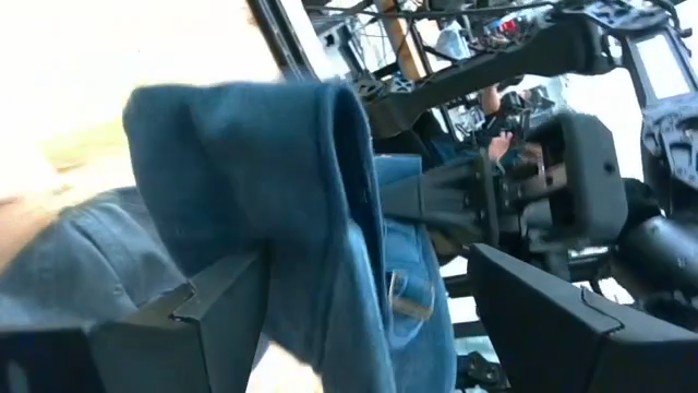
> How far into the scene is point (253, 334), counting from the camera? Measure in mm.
91
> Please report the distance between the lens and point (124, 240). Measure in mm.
278
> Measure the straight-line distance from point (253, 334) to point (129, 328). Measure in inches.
1.9
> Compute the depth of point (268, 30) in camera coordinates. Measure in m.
0.574
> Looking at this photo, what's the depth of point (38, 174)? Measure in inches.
10.5
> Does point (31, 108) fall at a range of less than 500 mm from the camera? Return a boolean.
True
